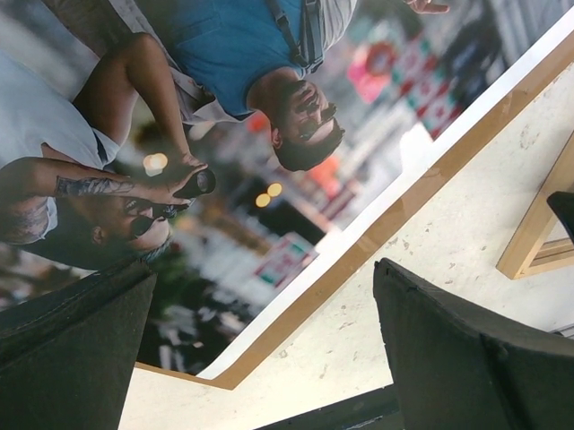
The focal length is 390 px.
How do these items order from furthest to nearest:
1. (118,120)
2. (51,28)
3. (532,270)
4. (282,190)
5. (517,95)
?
(532,270) → (517,95) → (282,190) → (118,120) → (51,28)

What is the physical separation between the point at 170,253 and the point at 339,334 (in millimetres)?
192

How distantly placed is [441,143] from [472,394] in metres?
0.211

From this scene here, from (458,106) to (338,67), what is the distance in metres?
0.096

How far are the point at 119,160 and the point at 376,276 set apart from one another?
0.121 m

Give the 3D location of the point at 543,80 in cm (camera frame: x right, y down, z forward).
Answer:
(17.2, -9.1, 26.6)

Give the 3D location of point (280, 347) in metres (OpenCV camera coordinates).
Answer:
(-0.006, 0.107, 0.313)

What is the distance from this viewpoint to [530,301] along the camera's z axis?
19.58 inches

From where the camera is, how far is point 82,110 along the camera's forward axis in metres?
0.154

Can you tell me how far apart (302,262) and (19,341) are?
0.202 m

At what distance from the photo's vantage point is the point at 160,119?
17.0 centimetres

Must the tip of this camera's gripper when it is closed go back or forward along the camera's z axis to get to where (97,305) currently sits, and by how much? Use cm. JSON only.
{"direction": "back", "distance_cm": 4.8}

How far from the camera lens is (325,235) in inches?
10.12

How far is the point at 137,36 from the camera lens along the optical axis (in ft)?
0.489

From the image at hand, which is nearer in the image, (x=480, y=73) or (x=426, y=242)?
(x=480, y=73)

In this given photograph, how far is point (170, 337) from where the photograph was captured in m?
0.245

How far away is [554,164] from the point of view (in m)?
0.343

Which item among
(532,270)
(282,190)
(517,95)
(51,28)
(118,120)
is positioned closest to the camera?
(51,28)

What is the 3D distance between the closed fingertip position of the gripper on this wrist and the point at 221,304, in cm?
11.2

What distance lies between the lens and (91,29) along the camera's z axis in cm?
14.1

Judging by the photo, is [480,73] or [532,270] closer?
[480,73]

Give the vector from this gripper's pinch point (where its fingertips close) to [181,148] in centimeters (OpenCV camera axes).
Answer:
(-3.9, -5.0, 3.3)

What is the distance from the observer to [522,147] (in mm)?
308

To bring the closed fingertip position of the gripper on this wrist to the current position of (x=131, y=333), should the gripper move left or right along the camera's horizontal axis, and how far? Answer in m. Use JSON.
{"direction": "left", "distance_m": 0.041}

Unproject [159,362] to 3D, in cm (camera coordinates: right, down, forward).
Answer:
(-8.5, 9.8, 25.3)

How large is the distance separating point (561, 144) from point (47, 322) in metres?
0.385

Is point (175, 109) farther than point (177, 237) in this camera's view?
No
